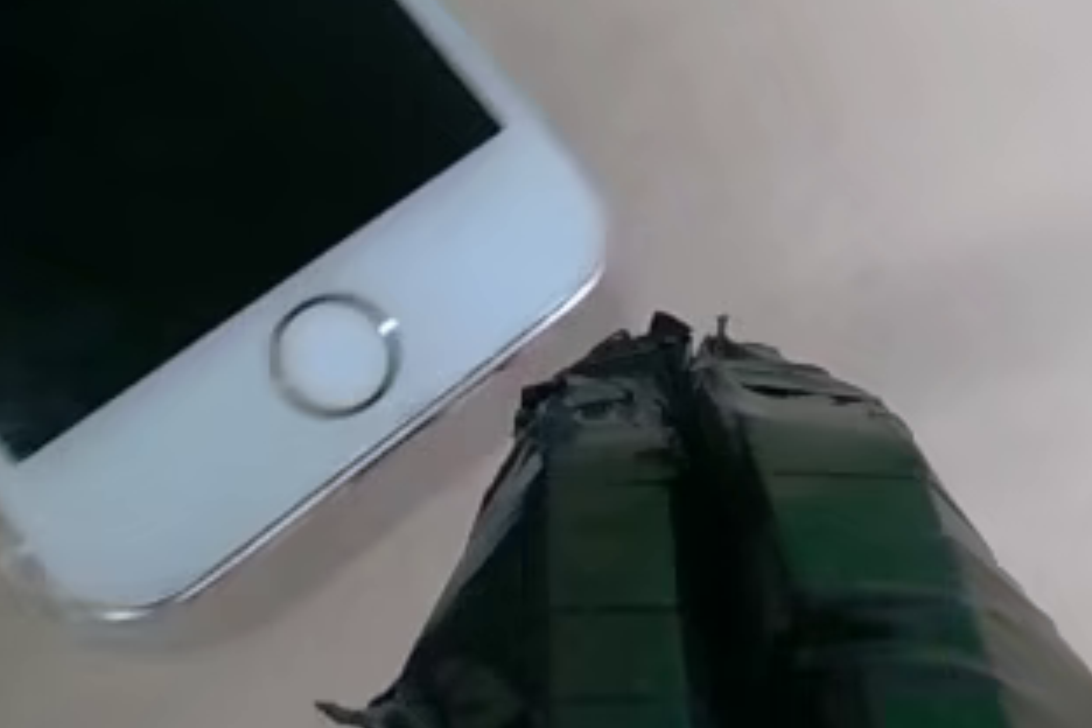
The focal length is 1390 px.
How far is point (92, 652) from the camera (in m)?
0.108
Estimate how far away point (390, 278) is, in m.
0.120
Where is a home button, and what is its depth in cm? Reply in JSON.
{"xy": [341, 355], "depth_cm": 11.7}
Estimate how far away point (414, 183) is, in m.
0.123
